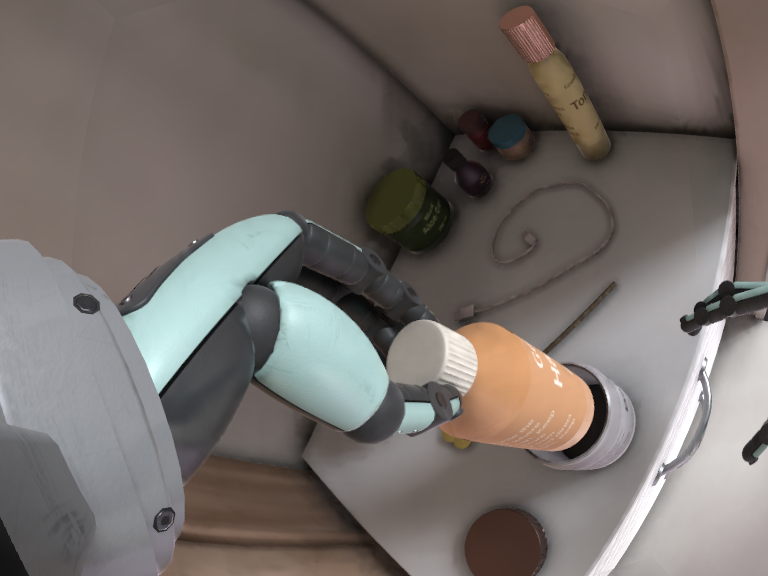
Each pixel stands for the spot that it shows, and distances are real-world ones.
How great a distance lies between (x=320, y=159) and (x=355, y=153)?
5.5 centimetres

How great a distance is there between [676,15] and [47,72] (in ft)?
1.999

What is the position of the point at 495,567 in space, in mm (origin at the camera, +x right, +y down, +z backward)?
(102, 256, -292)

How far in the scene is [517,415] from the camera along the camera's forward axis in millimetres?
153

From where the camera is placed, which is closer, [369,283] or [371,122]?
[369,283]

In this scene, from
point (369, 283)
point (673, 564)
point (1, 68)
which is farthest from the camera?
point (673, 564)

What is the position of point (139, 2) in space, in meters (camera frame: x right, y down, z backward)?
(-0.278, -0.324, -0.309)

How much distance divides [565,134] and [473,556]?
496mm

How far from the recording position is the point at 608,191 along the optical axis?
0.380 m

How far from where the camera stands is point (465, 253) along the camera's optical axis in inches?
19.65

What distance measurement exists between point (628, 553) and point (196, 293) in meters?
0.830

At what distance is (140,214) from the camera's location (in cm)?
38.2

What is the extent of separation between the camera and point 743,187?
29.9 centimetres

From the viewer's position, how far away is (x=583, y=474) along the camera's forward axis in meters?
0.294

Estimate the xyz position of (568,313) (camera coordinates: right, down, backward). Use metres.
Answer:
(0.185, 0.026, -0.368)

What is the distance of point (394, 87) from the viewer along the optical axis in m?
0.538

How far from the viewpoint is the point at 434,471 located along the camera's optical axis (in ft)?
1.325

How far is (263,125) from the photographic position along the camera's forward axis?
0.443m

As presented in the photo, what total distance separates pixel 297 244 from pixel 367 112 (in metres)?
0.480

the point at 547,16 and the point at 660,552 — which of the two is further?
the point at 660,552

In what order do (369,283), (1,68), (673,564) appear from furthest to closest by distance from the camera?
(673,564) → (1,68) → (369,283)

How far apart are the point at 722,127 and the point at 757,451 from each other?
328mm

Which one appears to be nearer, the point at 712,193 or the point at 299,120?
the point at 712,193
